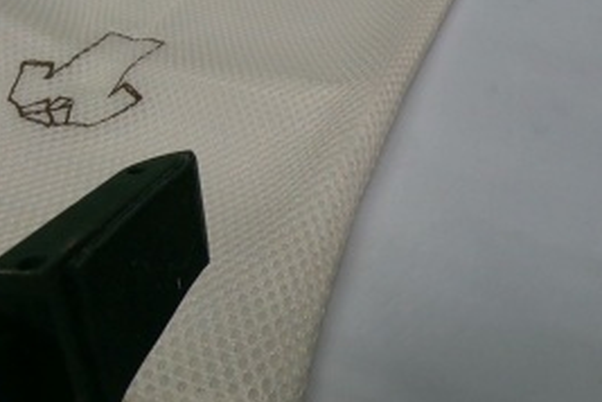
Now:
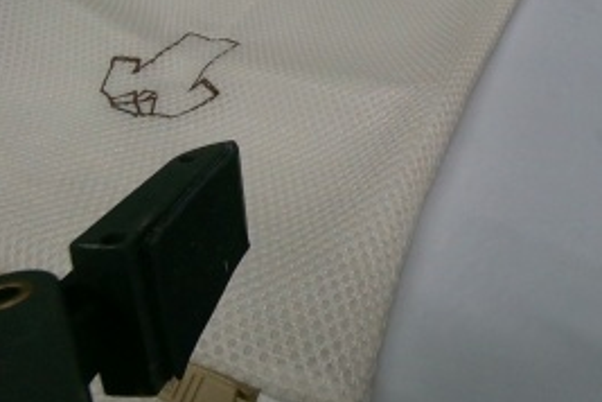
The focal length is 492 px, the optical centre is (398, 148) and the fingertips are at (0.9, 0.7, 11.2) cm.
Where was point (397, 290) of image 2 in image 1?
[329, 302]
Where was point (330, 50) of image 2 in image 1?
[261, 49]
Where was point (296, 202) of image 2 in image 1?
[222, 213]
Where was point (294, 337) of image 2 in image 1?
[214, 363]
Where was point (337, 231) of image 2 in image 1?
[263, 244]
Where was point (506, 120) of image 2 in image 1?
[442, 118]
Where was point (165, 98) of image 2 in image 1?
[82, 105]
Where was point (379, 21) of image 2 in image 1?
[314, 16]
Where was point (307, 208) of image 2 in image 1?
[233, 220]
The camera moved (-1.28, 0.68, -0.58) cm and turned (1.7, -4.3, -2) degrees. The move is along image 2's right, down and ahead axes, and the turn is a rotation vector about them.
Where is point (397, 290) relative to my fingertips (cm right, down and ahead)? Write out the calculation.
Same point in image 1: (329, 302)
Lens distortion: small
Corrected for the turn = (329, 302) rotated by (-1.7, 4.3, 2) degrees = (360, 315)
Disparity in x = 360 − 397 = -37 px
Pixels from centre = 360 − 398 = -38 px
Depth = (focal length × move right − pixels from centre × move ahead) / disparity = (492 × (-1.28) − (-38) × (-0.58)) / (-37) = (-629.76 − 22.04) / (-37) = -651.8 / (-37) = 17.6 cm
Right of the camera = (x − centre x) × depth / focal length = (397 − 398) × 17.6 / 492 = 0.0 cm
Down from the camera = (y − centre y) × depth / focal length = (290 − 148) × 17.6 / 492 = 5.1 cm
From the fingertips = (right, down, depth) − fingertips = (0.0, 5.1, 17.6) − (0.9, 0.7, 11.2) = (-0.9, 4.4, 6.4) cm
Between the fingers? no
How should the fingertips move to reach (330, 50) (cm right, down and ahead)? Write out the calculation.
Same point in image 1: (261, 49)
Lens distortion: small
Corrected for the turn = (261, 49) rotated by (-1.7, 4.3, 2) degrees = (304, 62)
Disparity in x = 304 − 330 = -26 px
Pixels from centre = 304 − 398 = -94 px
Depth = (focal length × move right − pixels from centre × move ahead) / disparity = (492 × (-1.28) − (-94) × (-0.58)) / (-26) = (-629.76 − 54.52) / (-26) = -684.28 / (-26) = 26.3 cm
Right of the camera = (x − centre x) × depth / focal length = (330 − 398) × 26.3 / 492 = -3.6 cm
Down from the camera = (y − centre y) × depth / focal length = (50 − 148) × 26.3 / 492 = -5.2 cm
From the fingertips = (right, down, depth) − fingertips = (-3.6, -5.2, 26.3) − (0.9, 0.7, 11.2) = (-4.5, -5.9, 15.1) cm
Between the fingers? no
